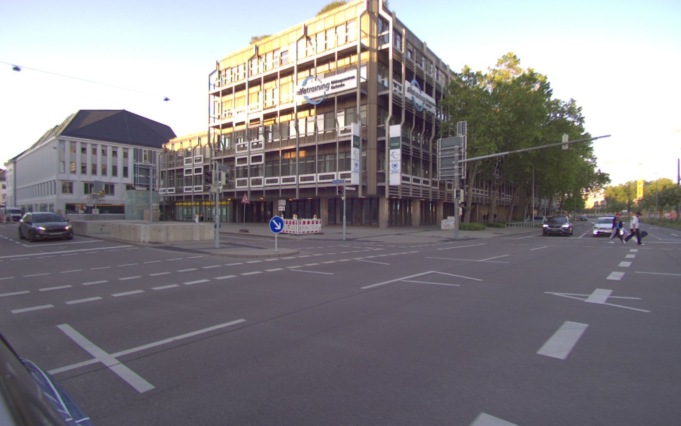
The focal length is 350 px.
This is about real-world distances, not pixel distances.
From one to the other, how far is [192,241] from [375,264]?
11.2 m

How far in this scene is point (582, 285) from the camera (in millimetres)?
7327

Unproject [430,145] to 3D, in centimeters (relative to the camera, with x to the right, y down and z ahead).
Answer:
(999, -728, 3951)

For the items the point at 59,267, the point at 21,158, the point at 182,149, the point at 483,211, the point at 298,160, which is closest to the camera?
the point at 59,267

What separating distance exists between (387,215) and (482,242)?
14.3m

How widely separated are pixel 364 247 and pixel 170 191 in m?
50.1

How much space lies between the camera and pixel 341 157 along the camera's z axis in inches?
1329

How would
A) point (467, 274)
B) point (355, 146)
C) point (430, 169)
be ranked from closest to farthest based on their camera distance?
1. point (467, 274)
2. point (355, 146)
3. point (430, 169)

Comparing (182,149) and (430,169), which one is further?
(182,149)

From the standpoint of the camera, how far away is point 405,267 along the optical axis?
9.90 m

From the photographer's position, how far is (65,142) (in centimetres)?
5589

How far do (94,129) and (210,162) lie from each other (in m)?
30.9

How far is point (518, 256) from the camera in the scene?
42.0 ft

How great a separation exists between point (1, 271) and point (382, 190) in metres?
27.2

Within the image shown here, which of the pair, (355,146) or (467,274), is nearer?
(467,274)

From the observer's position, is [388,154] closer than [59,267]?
No

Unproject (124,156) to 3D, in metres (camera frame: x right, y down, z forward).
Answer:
(-40.30, -10.24, 65.46)

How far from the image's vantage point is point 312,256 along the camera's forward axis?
12526 millimetres

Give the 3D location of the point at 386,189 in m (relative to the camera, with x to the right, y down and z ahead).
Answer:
(4.08, -2.00, 31.49)

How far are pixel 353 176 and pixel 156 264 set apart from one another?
2140cm

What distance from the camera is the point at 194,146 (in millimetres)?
52779

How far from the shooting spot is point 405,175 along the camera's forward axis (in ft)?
113

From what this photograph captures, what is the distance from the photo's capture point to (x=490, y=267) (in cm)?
970
